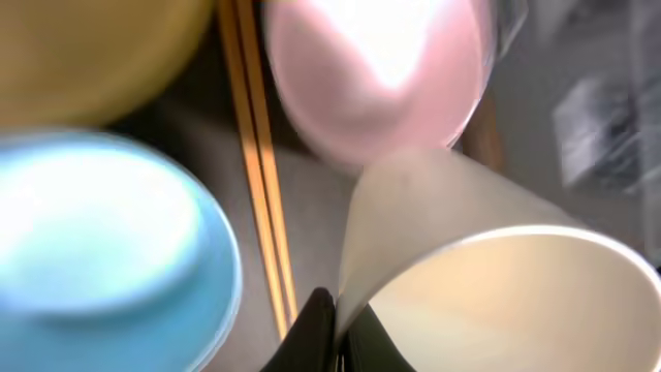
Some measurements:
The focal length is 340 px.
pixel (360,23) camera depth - 19.5cm
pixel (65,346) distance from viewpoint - 16.5cm
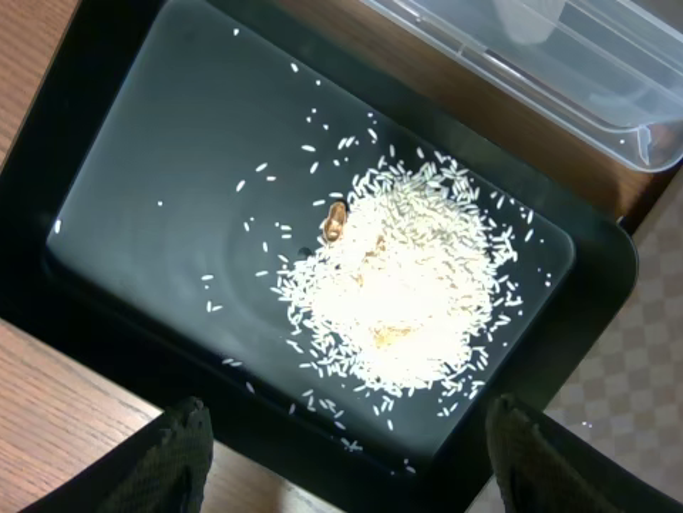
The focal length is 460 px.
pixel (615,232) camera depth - 20.5cm
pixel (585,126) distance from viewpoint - 23.1cm
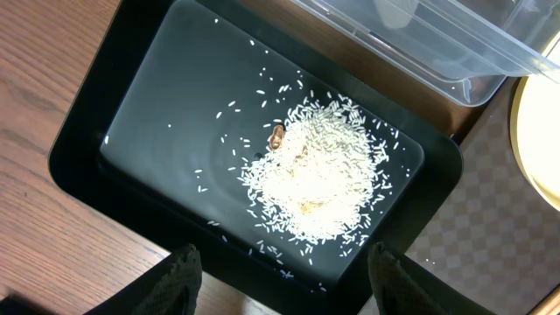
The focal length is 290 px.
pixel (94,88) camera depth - 21.2cm
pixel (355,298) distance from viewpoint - 24.2cm
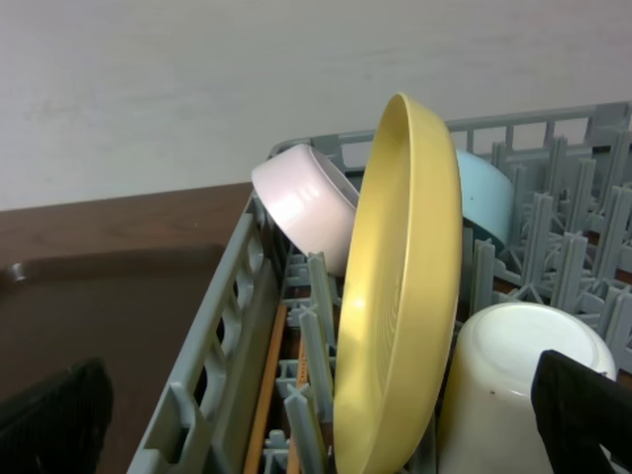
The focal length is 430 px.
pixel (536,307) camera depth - 18.7cm
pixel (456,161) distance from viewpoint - 15.4cm
